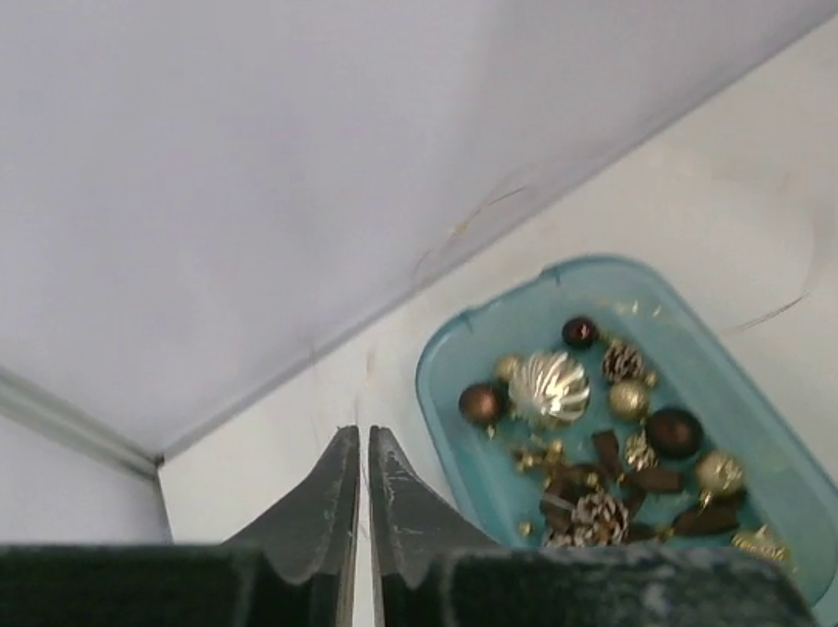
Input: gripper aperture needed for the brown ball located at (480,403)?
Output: about 4.3 cm
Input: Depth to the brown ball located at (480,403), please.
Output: about 60.5 cm
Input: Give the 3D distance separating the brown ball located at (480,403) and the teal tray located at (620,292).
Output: about 17.4 cm
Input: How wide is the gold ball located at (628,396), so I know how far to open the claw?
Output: about 3.7 cm
